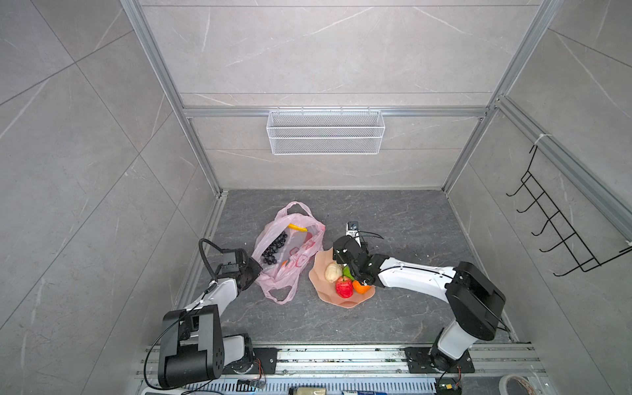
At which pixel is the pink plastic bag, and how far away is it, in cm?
(288, 241), 103.6 cm
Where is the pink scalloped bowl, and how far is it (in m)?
(326, 289), 0.874 m
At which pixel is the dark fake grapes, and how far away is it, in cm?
(269, 255), 96.1 cm
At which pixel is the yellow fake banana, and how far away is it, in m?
(304, 229), 1.048 m
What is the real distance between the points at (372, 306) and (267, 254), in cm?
44.4
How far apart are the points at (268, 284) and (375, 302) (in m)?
0.393
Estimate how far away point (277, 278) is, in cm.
88.3
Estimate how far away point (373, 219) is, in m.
1.115
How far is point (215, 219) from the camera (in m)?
1.144
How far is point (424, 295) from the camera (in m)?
0.889
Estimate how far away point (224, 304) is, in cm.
56.5
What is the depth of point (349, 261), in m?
0.671
